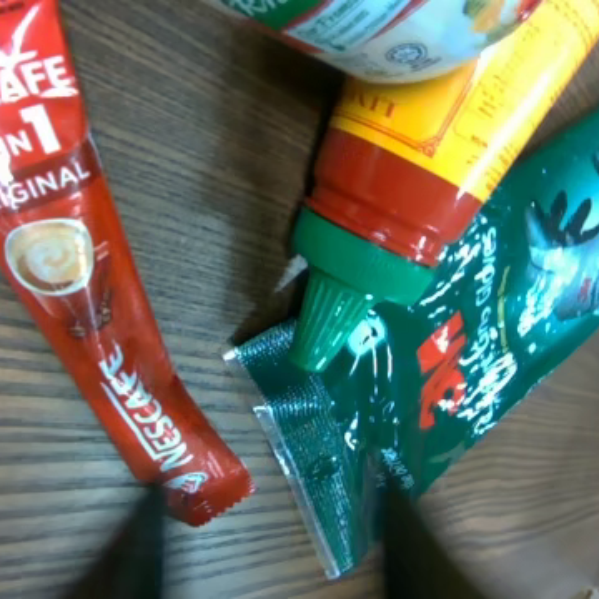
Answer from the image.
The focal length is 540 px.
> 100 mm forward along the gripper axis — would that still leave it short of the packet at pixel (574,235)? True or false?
true
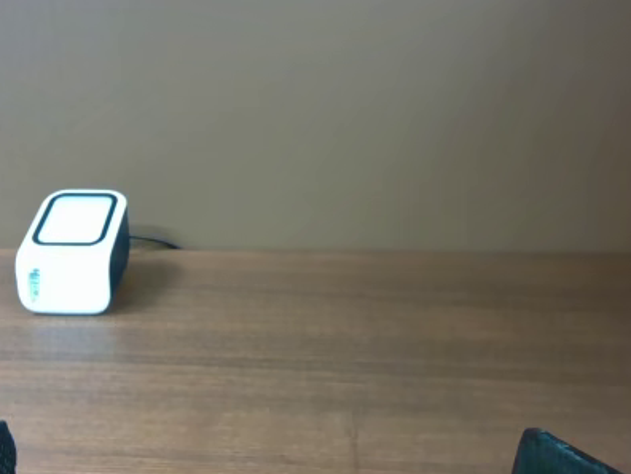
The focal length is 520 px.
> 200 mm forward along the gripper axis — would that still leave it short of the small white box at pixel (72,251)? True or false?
true
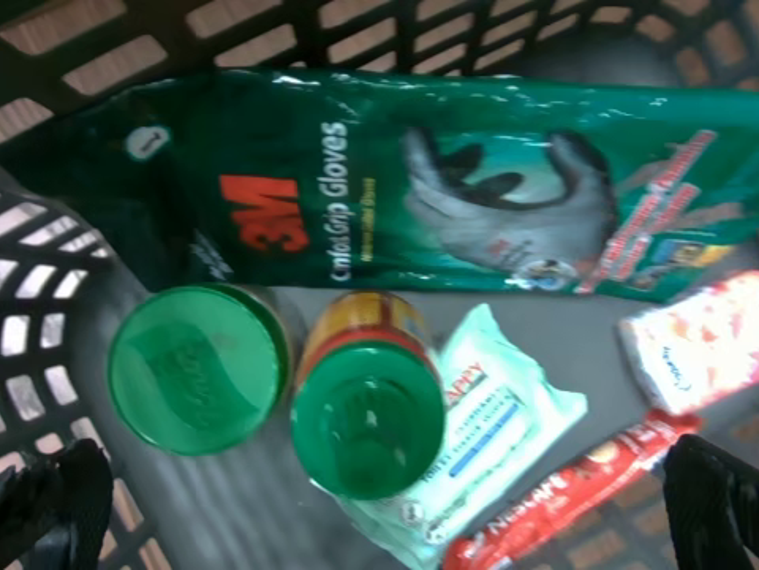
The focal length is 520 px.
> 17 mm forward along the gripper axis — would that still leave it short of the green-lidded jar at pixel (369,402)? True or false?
true
